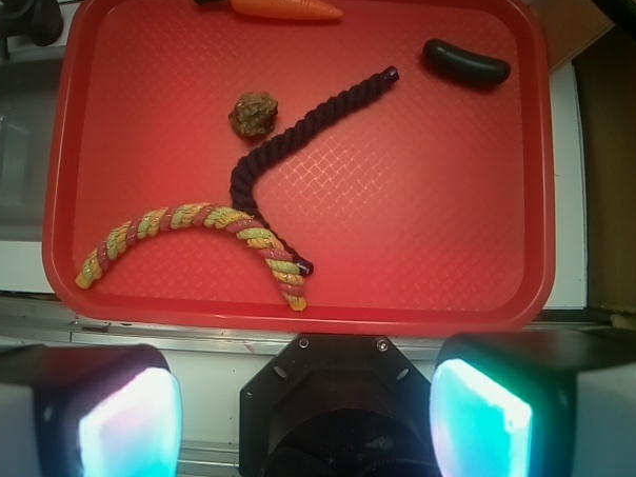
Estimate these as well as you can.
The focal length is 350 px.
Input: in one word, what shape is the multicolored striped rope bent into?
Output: arc
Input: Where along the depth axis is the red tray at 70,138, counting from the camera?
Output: Approximately 277 millimeters
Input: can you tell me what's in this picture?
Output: a red tray holds a dark twisted rope, a colorful striped rope, a brown rough lump, a dark rounded oblong object and an orange carrot-shaped item, with a gripper at the bottom of the view.
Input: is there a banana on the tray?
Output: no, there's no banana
